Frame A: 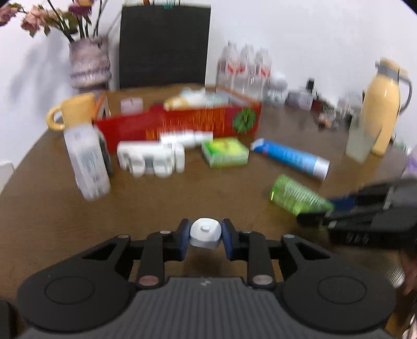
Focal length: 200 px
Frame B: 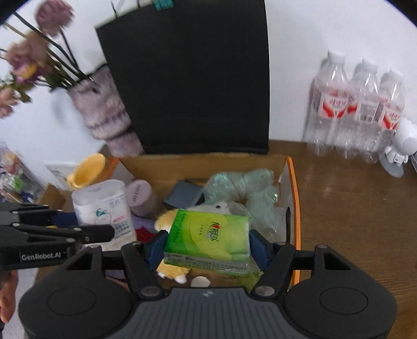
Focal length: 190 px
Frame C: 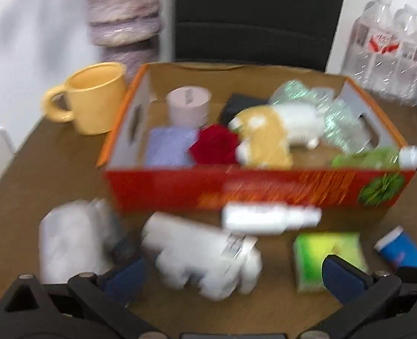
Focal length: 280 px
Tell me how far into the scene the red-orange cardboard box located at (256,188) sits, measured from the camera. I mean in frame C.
25.6 cm
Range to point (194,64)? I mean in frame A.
50.4 cm
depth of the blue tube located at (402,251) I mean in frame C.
23.6 cm
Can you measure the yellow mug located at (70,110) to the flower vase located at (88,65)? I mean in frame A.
15.7 cm
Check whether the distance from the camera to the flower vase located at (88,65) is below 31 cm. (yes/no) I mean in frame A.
no
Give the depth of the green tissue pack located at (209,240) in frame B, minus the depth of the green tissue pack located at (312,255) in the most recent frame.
-10.2 cm
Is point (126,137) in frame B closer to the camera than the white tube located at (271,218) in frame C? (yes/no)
no
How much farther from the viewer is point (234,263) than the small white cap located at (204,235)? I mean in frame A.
5.3 cm
